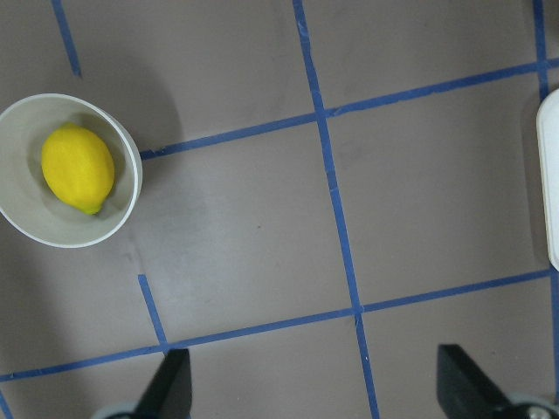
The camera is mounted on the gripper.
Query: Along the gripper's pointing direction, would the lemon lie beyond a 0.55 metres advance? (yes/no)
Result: No.
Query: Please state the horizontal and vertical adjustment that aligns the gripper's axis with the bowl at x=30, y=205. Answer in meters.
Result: Left: 0.274 metres, up: 0.033 metres.
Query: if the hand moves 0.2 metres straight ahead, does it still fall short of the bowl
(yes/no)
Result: Yes.
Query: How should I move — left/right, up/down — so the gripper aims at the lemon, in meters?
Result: Left: 0.212 metres, up: 0.078 metres.
